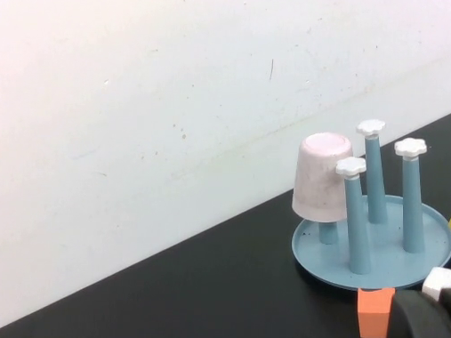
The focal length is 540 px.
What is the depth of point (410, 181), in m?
0.623
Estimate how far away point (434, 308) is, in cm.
10.3
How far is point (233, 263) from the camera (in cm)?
69.9
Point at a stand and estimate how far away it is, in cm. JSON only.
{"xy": [387, 271], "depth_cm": 63.9}
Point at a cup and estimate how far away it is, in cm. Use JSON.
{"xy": [321, 178], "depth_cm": 63.3}
